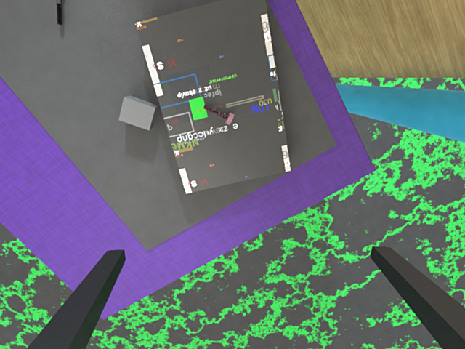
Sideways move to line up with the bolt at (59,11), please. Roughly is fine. left 20 centimetres
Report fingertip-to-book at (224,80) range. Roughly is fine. 28 centimetres
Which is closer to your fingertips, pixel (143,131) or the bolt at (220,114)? the bolt at (220,114)
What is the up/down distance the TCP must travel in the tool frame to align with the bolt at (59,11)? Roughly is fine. up 13 centimetres
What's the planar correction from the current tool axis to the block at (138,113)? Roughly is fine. left 11 centimetres, up 1 centimetre
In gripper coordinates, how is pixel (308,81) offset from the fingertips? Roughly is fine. right 11 centimetres, up 5 centimetres, forward 31 centimetres
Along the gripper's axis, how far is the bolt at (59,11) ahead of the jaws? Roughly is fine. 30 centimetres
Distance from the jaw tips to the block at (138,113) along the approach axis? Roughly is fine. 28 centimetres
